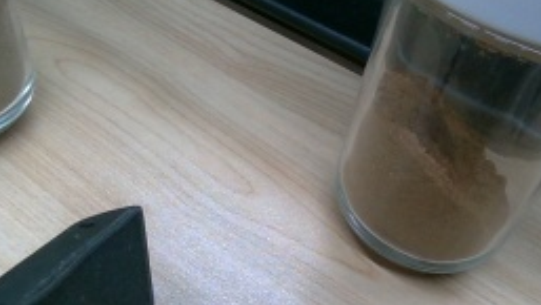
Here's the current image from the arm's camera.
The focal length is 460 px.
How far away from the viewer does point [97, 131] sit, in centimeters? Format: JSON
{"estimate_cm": 17.3}
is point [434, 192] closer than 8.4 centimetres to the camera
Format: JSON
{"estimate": false}
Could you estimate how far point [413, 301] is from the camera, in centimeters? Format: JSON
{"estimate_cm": 13.2}
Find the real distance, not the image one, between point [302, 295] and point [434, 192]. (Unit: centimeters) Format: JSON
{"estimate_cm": 4.8}
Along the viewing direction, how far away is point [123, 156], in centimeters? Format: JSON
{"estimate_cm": 16.5}
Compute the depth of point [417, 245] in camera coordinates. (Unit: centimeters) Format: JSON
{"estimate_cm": 12.8}
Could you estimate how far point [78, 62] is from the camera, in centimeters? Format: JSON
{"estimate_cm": 20.3}
